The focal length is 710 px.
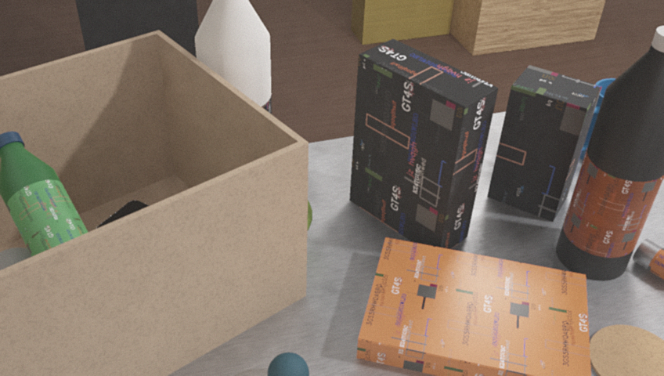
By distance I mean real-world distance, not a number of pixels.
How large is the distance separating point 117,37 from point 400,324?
1430 millimetres

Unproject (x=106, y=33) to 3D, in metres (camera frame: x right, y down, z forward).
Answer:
(-0.603, -0.413, 1.895)

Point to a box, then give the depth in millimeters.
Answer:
[419,142], 825 millimeters

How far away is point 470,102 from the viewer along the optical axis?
2.488 ft

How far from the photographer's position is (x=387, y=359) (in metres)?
0.756

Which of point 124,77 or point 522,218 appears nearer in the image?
point 124,77

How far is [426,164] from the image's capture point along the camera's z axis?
831 millimetres

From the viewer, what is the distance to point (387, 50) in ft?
2.767

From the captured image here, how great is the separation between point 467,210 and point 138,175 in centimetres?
43.9

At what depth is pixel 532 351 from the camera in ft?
2.437

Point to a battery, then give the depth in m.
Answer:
(651, 257), 0.870 m

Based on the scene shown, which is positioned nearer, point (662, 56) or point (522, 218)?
point (662, 56)

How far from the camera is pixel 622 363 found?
77.0 cm

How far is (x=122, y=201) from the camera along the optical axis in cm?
95.3

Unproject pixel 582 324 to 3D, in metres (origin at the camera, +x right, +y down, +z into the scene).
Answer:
(0.274, 0.149, 0.774)

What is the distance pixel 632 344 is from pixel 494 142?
401 mm

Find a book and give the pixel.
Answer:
(474, 315)

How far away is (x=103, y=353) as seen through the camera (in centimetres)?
66.3

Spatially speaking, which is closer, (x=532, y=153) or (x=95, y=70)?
(x=95, y=70)

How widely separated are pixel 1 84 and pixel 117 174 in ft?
0.669
